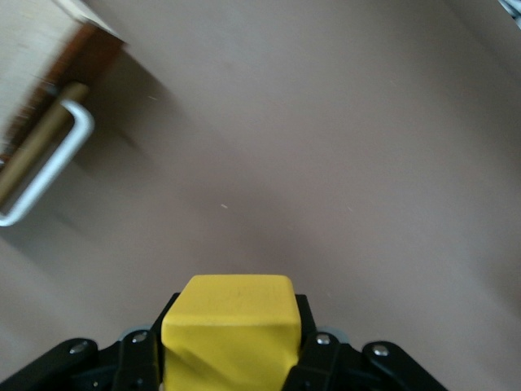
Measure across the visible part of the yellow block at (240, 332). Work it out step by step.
Real size: about 4.7 cm
Opposite edges: (162, 332), (299, 332)
Size in the image = 299 - 162 = 137 px
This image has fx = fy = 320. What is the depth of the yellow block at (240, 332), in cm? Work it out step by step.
Distance = focal length * real size / size in the image = 320 * 4.7 / 137 = 11.0 cm
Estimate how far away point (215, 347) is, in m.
0.107
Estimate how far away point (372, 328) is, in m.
0.519
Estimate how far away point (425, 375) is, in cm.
9.5
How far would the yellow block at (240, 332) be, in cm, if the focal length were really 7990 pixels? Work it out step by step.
Distance = focal length * real size / size in the image = 7990 * 4.7 / 137 = 274.1 cm
